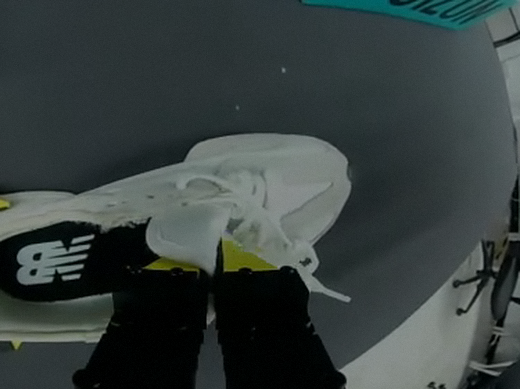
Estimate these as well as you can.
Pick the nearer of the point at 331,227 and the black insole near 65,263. black insole near 65,263
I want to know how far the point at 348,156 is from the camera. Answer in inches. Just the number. 11.2
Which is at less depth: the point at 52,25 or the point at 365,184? point at 52,25
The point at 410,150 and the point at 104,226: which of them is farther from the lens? point at 410,150
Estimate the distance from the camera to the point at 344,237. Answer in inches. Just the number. 11.3
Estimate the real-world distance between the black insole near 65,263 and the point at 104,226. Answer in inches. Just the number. 1.8
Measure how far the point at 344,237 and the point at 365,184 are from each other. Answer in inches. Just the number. 2.3
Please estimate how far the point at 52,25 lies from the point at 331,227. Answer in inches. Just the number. 12.2
